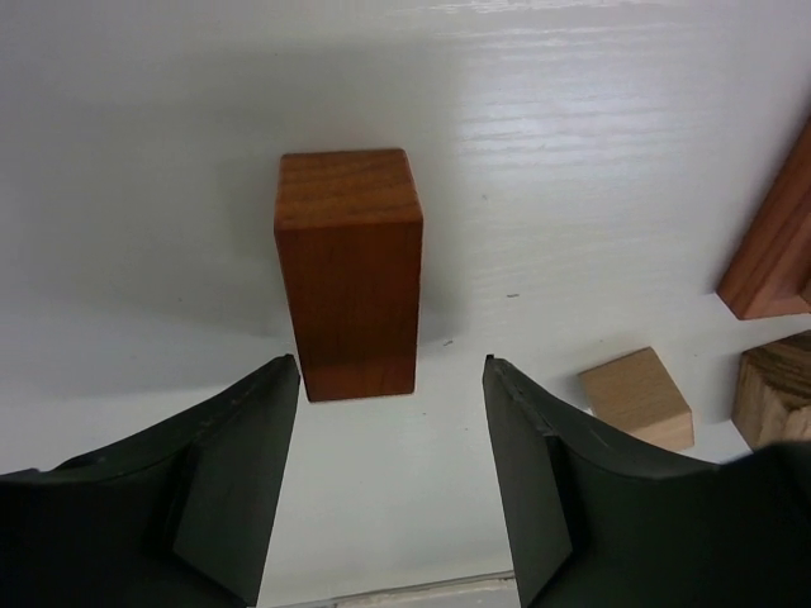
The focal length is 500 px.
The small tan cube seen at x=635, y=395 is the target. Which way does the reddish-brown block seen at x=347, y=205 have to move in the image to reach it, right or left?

right

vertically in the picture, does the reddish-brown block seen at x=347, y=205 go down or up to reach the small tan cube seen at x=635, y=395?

down

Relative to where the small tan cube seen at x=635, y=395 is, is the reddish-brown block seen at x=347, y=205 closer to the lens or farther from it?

closer

